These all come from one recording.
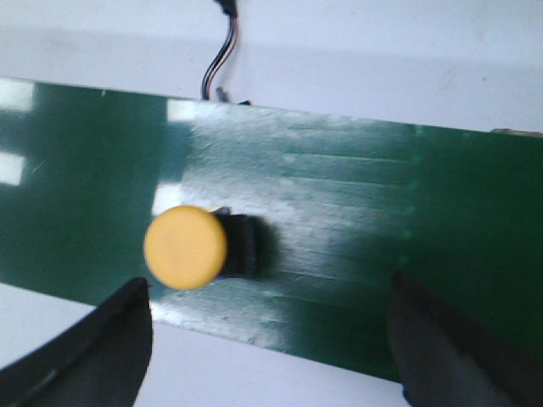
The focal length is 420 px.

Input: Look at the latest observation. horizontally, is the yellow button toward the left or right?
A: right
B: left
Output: B
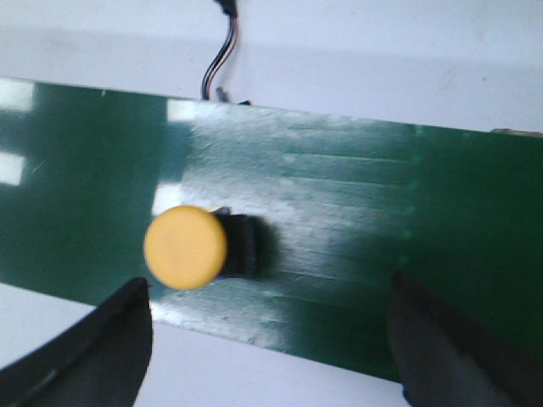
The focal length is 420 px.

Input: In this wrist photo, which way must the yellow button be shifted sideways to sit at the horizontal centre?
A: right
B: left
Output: A
